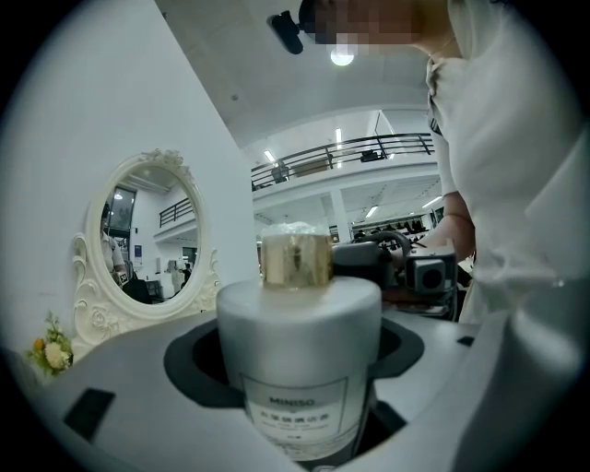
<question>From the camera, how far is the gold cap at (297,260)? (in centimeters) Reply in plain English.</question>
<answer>The z-distance from the camera to the gold cap at (297,260) is 7.8 cm.</answer>
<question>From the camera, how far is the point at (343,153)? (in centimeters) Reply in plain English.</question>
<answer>The z-distance from the camera to the point at (343,153) is 321.7 cm.</answer>
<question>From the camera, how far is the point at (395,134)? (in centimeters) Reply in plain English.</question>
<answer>The z-distance from the camera to the point at (395,134) is 271.8 cm.</answer>
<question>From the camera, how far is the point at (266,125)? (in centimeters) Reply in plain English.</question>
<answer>The z-distance from the camera to the point at (266,125) is 333.9 cm.</answer>
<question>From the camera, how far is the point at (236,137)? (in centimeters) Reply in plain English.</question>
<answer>The z-distance from the camera to the point at (236,137) is 349.5 cm.</answer>
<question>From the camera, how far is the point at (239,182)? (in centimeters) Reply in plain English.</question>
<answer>The z-distance from the camera to the point at (239,182) is 109.2 cm.</answer>
